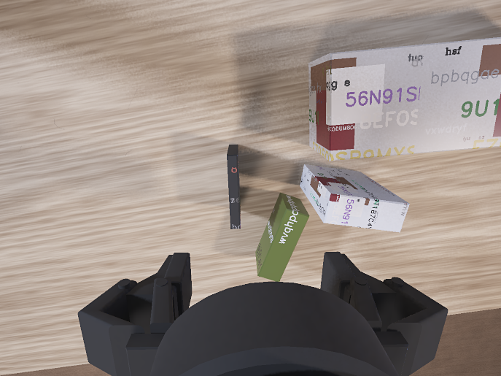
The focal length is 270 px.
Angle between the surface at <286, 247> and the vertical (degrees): 90
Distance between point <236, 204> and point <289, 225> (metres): 0.043
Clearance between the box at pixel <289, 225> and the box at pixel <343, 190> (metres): 0.011
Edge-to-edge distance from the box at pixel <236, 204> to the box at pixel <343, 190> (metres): 0.050
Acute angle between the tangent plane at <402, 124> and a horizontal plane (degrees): 0
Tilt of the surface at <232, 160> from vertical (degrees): 89
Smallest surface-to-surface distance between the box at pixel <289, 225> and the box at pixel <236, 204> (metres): 0.027
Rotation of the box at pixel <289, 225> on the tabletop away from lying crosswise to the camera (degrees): 70
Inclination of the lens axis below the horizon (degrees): 71
